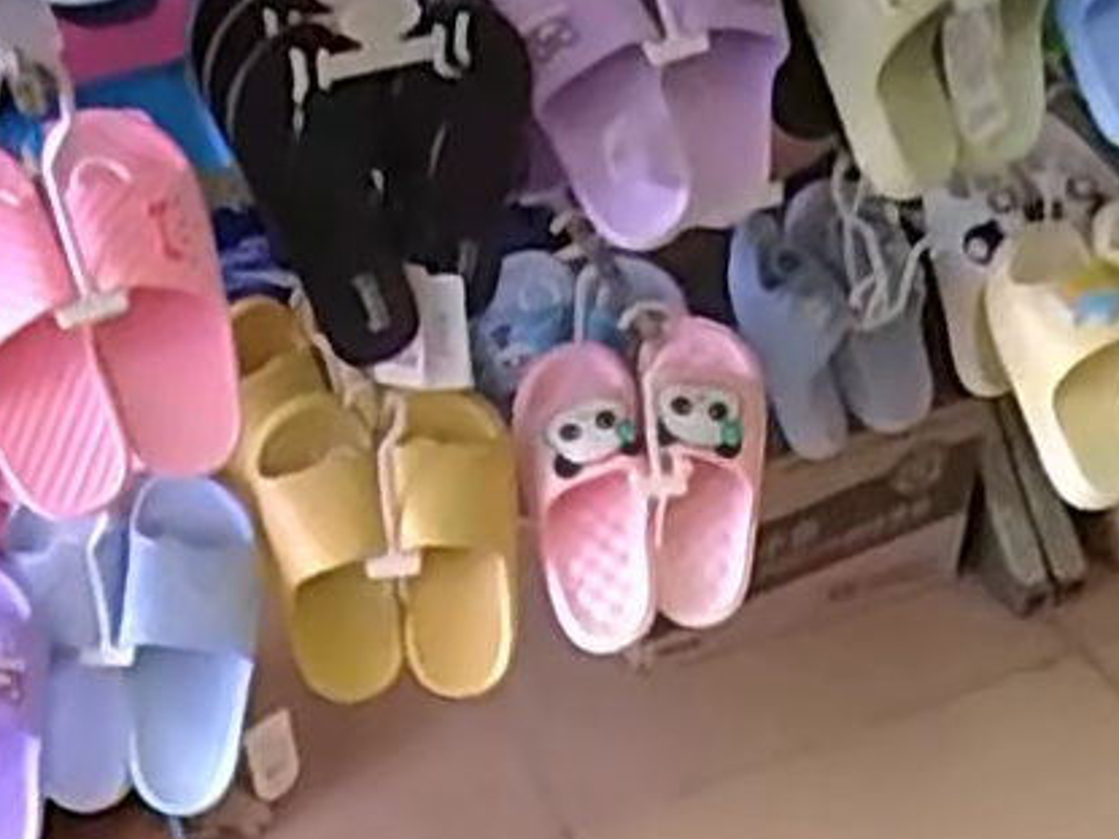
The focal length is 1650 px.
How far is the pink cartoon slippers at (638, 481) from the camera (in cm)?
127.9
